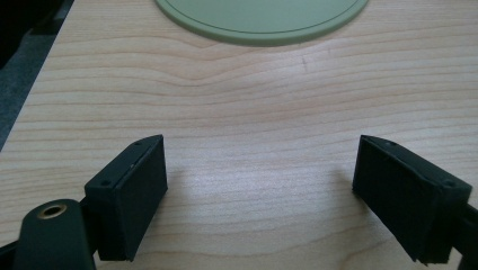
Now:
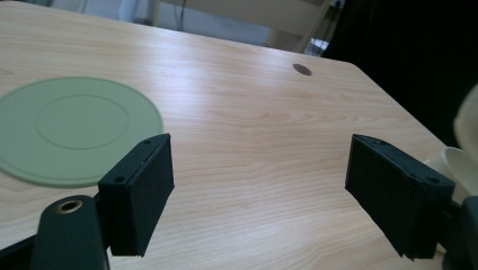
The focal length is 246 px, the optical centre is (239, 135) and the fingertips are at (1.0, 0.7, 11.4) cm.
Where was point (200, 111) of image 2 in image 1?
out of view
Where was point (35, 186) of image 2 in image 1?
[218, 42]
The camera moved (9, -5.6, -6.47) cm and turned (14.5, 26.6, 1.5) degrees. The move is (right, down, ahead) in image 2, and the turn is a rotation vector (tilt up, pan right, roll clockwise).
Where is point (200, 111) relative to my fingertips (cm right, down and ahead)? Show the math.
Same point in image 1: out of view, so can't triangulate
Depth by eye ≈ 33.5 cm
Right of the camera = (x − centre x) × depth / focal length = (200 − 239) × 33.5 / 246 = -5.3 cm
Down from the camera = (y − centre y) × depth / focal length = (111 − 135) × 33.5 / 246 = -3.3 cm
From the fingertips = (right, down, depth) − fingertips = (-5.3, -3.3, 33.5) − (1.0, 0.7, 11.4) = (-6.3, -4.0, 22.1) cm
Between the fingers? no
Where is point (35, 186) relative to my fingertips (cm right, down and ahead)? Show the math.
Same point in image 1: (218, 42)
Lens distortion: small
With the camera's turn undone = (218, 42) rotated by (-14.5, -26.6, -1.5) degrees = (92, 102)
Parallax in y = 102 − 186 = -84 px
Pixels from centre = 102 − 135 = -33 px
Depth = (focal length × move down − pixels from centre × move ahead) / parallax = (246 × (-5.6) − (-33) × (-6.47)) / (-84) = (-1377.6 − 213.51) / (-84) = -1591.11 / (-84) = 18.9 cm
Right of the camera ≈ -15.9 cm
Down from the camera ≈ 4.0 cm
From the fingertips = (right, down, depth) − fingertips = (-15.9, 4.0, 18.9) − (1.0, 0.7, 11.4) = (-16.9, 3.3, 7.5) cm
Between the fingers? no
